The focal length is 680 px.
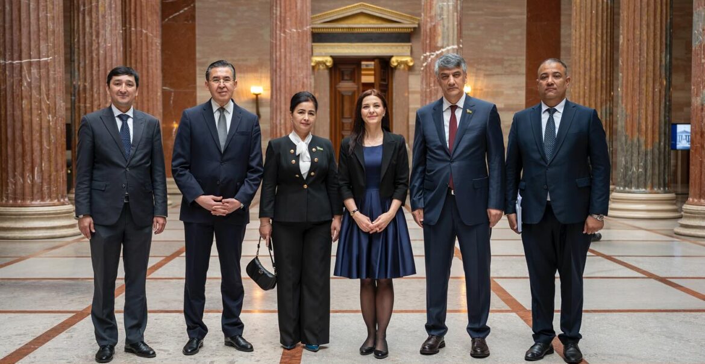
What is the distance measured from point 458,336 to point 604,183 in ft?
4.91

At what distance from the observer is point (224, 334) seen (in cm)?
467

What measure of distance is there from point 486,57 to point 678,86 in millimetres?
5832

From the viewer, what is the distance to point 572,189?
4344 millimetres

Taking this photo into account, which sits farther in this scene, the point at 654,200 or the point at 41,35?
the point at 654,200

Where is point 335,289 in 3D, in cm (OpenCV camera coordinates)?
(-16, 104, 658)

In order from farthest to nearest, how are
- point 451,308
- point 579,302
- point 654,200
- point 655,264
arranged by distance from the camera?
point 654,200
point 655,264
point 451,308
point 579,302

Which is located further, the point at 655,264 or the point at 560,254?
the point at 655,264

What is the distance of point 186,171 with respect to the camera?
177 inches

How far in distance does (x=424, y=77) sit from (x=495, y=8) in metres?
8.07

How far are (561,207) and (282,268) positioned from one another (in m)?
1.87

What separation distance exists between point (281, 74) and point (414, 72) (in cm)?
765

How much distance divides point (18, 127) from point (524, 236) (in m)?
8.23

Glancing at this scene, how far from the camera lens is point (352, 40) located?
20.3 meters

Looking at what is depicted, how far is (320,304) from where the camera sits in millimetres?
4590

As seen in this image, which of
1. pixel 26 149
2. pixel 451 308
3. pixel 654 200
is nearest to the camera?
pixel 451 308

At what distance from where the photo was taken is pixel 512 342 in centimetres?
474

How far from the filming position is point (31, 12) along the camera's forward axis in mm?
10031

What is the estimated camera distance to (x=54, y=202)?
10.4 meters

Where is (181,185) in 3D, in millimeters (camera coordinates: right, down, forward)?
(-1134, 20, 4500)

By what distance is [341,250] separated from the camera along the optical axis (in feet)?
14.9

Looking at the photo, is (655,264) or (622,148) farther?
(622,148)

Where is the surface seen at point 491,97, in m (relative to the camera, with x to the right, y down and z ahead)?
(4.27, -2.61, 20.92)
